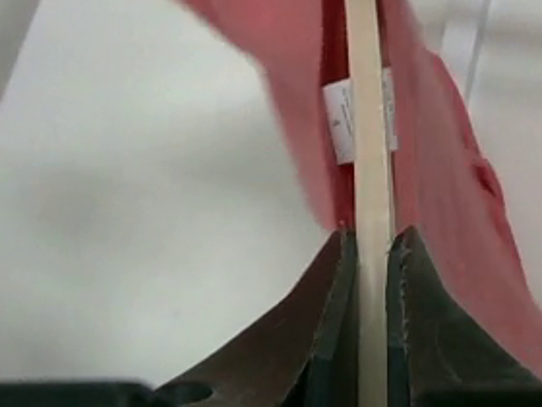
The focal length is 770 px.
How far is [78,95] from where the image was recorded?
87.1 cm

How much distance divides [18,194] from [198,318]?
0.279m

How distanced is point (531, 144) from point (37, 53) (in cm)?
58.8

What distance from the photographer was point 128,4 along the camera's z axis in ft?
2.853

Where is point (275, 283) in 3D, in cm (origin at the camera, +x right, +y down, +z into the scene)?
(0.6, 7.0, 68.8)

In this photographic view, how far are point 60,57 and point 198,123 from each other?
0.222 metres

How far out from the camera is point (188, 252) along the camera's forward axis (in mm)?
743

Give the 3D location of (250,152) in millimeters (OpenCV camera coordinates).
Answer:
(-18, -49, 737)

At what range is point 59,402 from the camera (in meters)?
0.036

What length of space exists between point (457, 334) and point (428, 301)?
12mm

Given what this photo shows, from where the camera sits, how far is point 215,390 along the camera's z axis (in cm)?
7.5

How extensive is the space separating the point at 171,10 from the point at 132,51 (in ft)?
0.199

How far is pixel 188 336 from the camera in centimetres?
72.0

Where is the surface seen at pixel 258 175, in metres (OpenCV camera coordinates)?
(-0.010, -0.027, 0.725)

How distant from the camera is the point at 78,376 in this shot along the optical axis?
770mm

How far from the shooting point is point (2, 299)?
84.4 centimetres

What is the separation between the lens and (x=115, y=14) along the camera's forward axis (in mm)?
876
